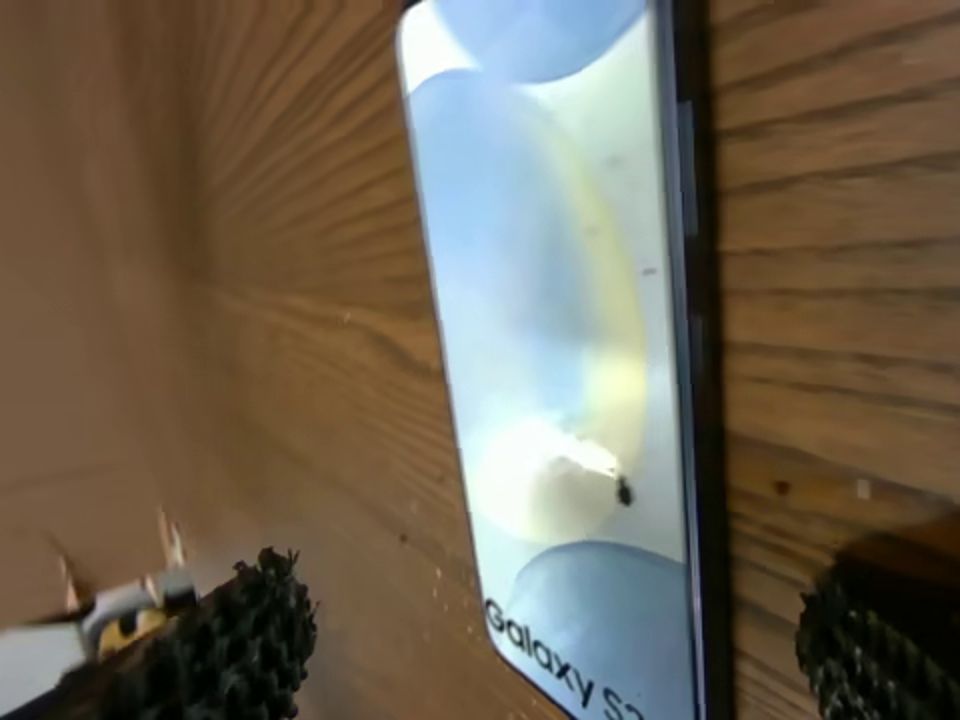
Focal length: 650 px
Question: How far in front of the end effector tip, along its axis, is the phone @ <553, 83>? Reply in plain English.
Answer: The remaining forward travel before the fingers are even with the phone @ <553, 83> is 3.7 cm.

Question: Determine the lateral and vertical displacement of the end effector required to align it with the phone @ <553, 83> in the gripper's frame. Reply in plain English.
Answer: The in-plane displacement from the gripper axis to the phone @ <553, 83> amounts to 0.4 cm left and 6.8 cm up.

